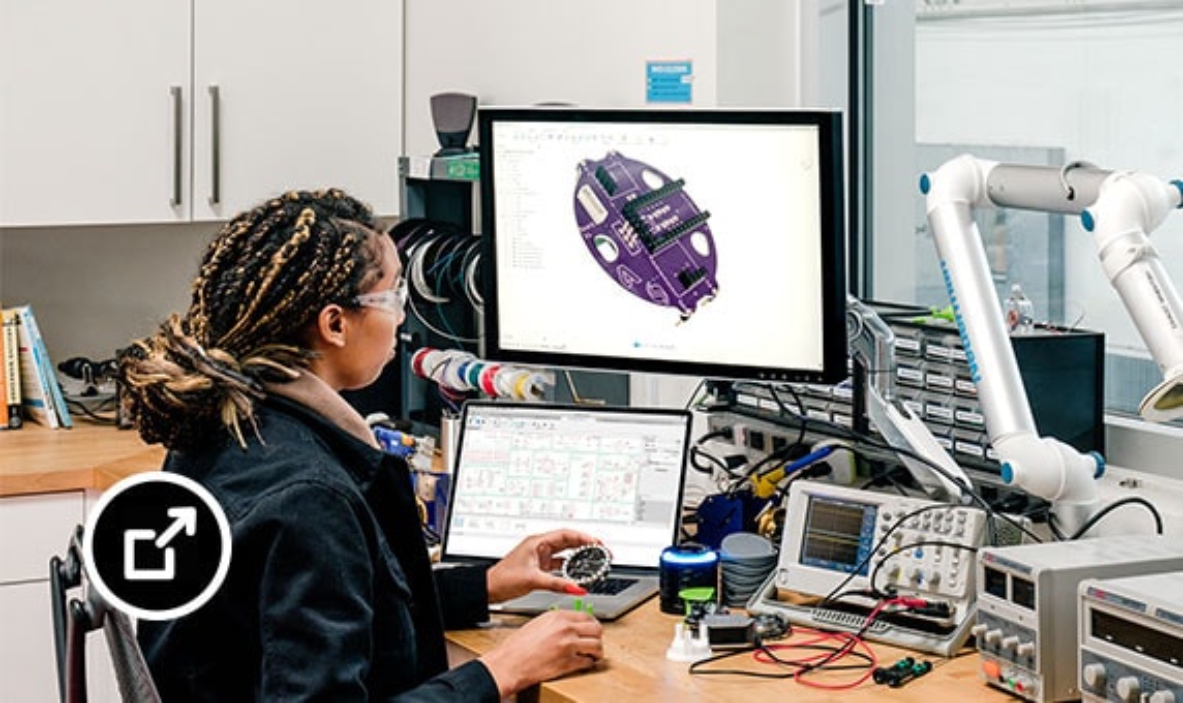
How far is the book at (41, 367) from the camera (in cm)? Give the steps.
Opposite edges: (15, 308), (54, 428)
Real size ≈ 26.0 cm
Apparent size = √((54 - 15)² + (428 - 308)²) = 126 px
Focal length ≈ 1720 px
Distance = focal length · real size / apparent size = 1720 · 26.0 / 126 = 354.9 cm
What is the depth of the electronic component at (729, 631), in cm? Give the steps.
Opposite edges: (706, 630), (756, 630)
Real size ≈ 6.1 cm
Apparent size = 756 - 706 = 50 px
Distance = focal length · real size / apparent size = 1720 · 6.1 / 50 = 209.8 cm
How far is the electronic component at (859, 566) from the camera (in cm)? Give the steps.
Opposite edges: (779, 545), (975, 585)
Real size ≈ 26.0 cm
Apparent size = √((975 - 779)² + (585 - 545)²) = 200 px
Distance = focal length · real size / apparent size = 1720 · 26.0 / 200 = 223.6 cm
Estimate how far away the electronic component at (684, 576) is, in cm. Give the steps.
Opposite edges: (681, 544), (681, 614)
Real size ≈ 9.2 cm
Apparent size = 614 - 544 = 70 px
Distance = focal length · real size / apparent size = 1720 · 9.2 / 70 = 226.1 cm
